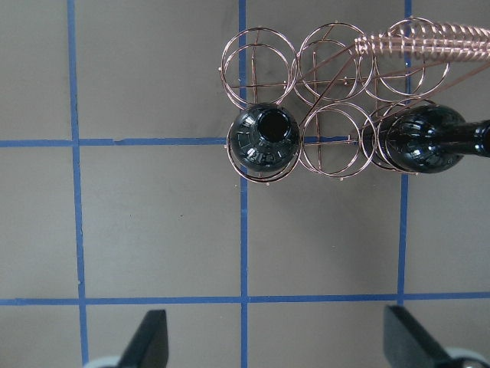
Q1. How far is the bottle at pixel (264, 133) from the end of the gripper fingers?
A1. My estimate: 5.6 in.

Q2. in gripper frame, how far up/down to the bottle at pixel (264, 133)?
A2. Shift 3.4 in up.

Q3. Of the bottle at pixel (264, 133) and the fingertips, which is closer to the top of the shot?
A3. The bottle at pixel (264, 133) is closer to the top edge than the fingertips.

